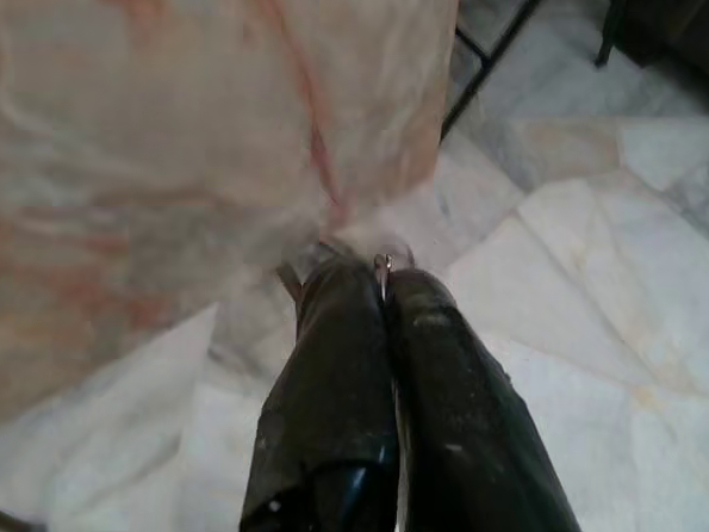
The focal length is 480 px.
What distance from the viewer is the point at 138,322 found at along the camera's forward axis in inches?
18.87

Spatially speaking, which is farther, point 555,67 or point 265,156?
point 555,67

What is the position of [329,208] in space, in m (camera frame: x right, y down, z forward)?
(-0.027, -0.061, 0.508)

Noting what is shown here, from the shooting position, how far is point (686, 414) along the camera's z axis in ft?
2.355

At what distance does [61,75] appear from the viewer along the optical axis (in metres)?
0.256

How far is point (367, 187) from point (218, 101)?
0.223 metres

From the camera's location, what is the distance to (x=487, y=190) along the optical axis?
0.859m

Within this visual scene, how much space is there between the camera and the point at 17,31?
0.753 feet

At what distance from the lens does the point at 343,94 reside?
38.7cm

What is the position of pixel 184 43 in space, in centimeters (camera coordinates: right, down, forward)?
(-10.1, -13.1, 27.9)

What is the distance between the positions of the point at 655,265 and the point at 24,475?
1051 mm

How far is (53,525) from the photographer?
0.673m

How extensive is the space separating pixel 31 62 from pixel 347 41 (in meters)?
0.199

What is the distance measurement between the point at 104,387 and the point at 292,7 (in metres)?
0.680

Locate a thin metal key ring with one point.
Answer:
(381, 265)

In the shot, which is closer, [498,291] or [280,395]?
[280,395]

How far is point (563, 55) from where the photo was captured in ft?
3.219

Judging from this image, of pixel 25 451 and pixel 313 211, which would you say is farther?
pixel 25 451
